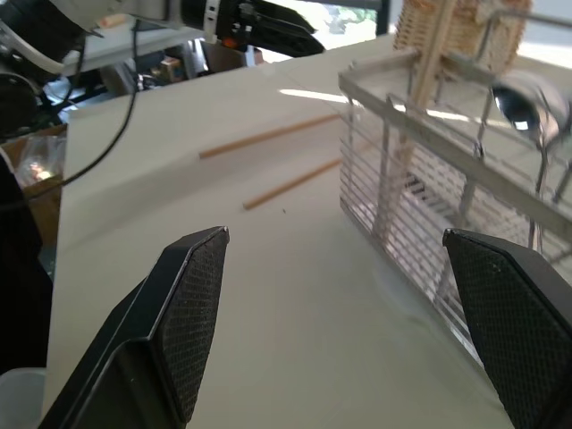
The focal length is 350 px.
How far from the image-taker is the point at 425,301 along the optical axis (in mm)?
261

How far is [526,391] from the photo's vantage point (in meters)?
0.064

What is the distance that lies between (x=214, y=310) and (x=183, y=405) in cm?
2.5

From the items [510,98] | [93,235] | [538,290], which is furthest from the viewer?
[93,235]

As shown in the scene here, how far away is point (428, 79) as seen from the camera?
0.861 ft

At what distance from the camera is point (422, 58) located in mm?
263

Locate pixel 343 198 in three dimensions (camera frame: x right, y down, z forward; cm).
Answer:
(6.2, -1.6, 35.4)

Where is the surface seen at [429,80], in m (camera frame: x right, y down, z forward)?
(0.111, -0.101, 0.263)

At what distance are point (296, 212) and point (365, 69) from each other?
0.509 ft

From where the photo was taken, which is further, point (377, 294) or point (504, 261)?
point (377, 294)

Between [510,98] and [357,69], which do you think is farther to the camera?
[357,69]

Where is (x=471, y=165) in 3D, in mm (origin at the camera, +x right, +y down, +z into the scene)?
(90, -24, 167)

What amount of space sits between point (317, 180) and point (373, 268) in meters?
0.140

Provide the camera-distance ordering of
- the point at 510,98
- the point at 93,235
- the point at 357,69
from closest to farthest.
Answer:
the point at 510,98, the point at 357,69, the point at 93,235

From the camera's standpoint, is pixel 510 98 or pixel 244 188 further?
pixel 244 188

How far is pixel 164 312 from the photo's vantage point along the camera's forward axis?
0.060 metres

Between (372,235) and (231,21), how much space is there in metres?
0.227

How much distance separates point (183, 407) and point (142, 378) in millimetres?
13

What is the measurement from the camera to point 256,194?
39.3 centimetres

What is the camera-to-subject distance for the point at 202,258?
0.080 m

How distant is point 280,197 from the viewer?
1.262 ft

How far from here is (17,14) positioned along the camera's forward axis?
10.97 inches

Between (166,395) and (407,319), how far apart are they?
0.231 m
